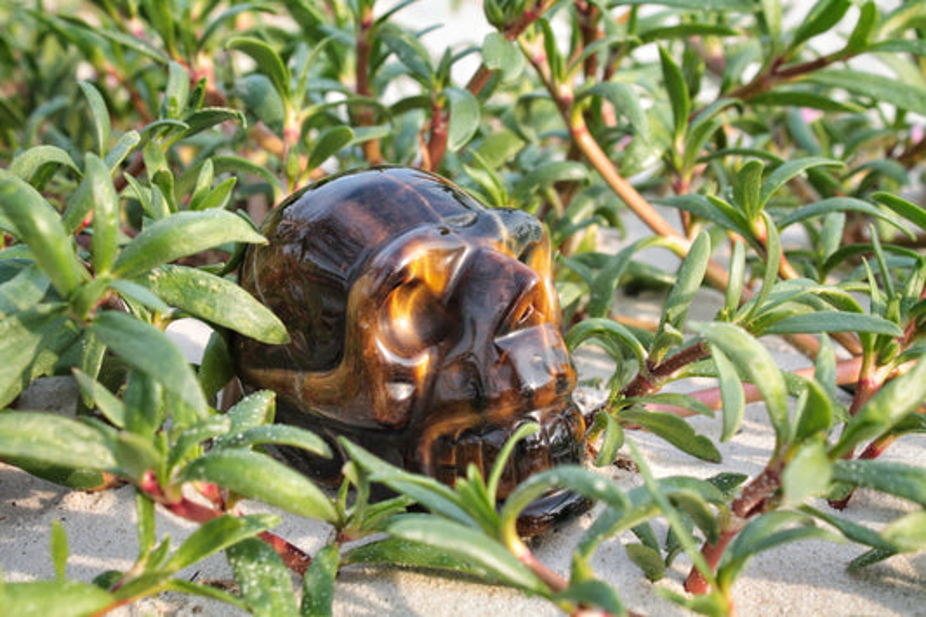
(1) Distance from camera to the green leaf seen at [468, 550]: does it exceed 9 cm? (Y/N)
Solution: Y
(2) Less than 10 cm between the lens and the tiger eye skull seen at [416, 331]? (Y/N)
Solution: N
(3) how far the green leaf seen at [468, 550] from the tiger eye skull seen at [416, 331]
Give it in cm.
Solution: 5.2 cm
